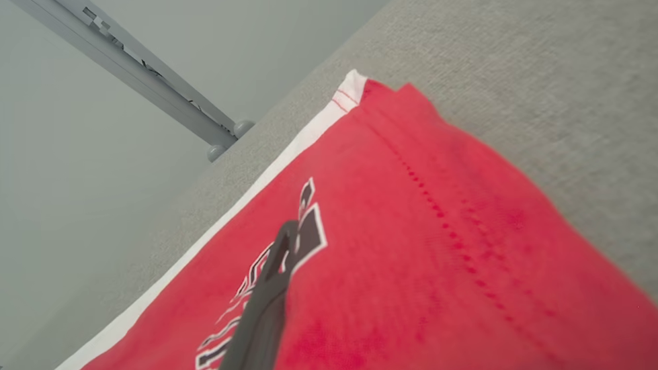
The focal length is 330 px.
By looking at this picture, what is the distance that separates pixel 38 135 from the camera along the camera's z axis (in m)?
0.482

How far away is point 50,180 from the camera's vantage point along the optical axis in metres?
0.529

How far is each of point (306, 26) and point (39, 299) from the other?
2.660ft

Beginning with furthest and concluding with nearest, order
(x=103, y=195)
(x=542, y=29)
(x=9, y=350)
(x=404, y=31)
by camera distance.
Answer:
(x=9, y=350) → (x=103, y=195) → (x=404, y=31) → (x=542, y=29)

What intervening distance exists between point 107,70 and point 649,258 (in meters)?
0.585

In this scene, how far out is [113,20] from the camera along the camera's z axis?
0.430 metres

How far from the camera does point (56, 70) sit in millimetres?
441

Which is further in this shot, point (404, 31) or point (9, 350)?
point (9, 350)

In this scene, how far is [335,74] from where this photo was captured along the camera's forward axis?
0.219 m

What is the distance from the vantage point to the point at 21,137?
0.473 meters

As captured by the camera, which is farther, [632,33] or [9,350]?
[9,350]

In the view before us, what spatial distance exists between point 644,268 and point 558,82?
0.220 ft

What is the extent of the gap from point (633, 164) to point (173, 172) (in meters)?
0.626

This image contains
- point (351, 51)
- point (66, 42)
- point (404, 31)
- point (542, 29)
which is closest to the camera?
point (542, 29)

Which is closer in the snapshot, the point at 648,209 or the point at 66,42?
the point at 648,209

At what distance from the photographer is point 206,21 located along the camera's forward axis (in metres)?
0.466

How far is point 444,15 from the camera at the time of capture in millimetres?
186

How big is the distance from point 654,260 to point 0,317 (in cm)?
105.6

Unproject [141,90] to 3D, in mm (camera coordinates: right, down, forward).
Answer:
(-292, -147, 497)

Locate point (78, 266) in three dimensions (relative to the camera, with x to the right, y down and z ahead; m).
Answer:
(-0.537, 0.176, 0.653)

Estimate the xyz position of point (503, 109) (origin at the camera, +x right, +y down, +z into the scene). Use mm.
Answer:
(62, -27, 124)

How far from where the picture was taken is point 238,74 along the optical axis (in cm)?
52.5

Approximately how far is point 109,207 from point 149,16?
0.360 meters
